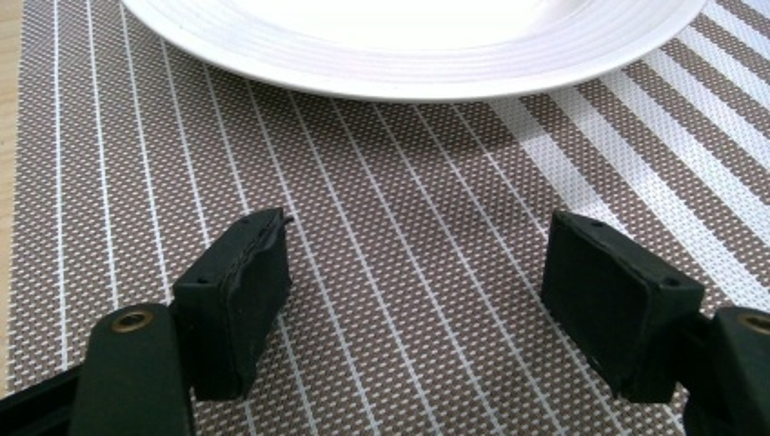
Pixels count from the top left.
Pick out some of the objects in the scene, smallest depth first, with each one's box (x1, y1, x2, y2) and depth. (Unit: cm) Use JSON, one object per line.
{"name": "brown striped placemat", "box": [9, 0, 770, 434], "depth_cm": 11.2}
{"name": "white plate", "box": [123, 0, 706, 102], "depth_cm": 11.7}

